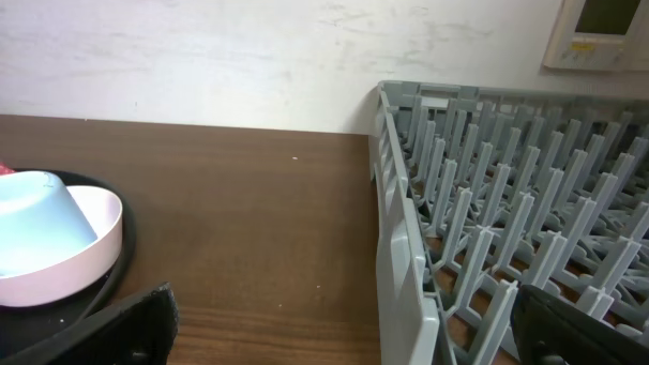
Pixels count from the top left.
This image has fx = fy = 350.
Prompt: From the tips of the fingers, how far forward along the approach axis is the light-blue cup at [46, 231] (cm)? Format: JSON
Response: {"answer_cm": 14.9}

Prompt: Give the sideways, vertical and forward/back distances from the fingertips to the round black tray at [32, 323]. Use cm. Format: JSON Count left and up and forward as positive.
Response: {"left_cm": 23.7, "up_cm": -14.5, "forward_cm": 12.0}

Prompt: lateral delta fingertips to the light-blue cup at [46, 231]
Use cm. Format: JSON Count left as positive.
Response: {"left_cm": 22.7}

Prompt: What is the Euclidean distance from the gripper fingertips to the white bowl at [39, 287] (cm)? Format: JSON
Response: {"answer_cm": 28.5}

